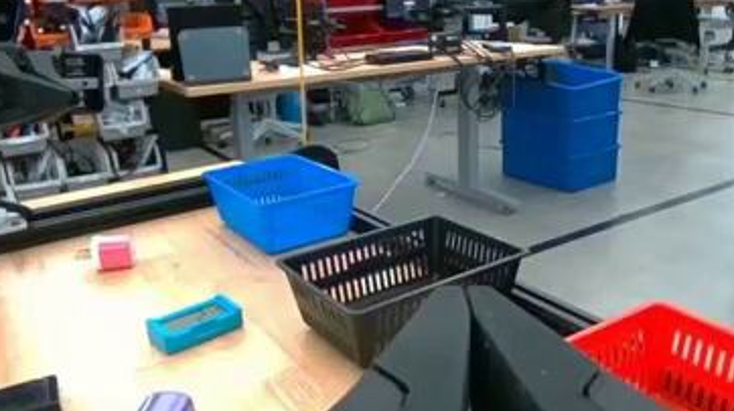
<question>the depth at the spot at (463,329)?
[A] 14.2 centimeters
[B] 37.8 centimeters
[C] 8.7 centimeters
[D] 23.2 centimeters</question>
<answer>C</answer>
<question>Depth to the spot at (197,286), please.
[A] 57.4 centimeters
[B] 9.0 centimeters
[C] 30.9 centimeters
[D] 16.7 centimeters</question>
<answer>A</answer>
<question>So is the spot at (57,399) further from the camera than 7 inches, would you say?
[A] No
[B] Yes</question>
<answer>B</answer>
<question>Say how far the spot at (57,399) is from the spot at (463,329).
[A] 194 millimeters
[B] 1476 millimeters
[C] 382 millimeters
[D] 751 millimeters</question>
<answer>C</answer>
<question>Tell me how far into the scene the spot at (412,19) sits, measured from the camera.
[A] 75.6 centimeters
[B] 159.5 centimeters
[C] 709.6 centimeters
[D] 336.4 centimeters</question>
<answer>D</answer>
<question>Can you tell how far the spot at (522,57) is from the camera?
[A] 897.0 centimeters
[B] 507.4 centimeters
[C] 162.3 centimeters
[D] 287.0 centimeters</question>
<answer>D</answer>
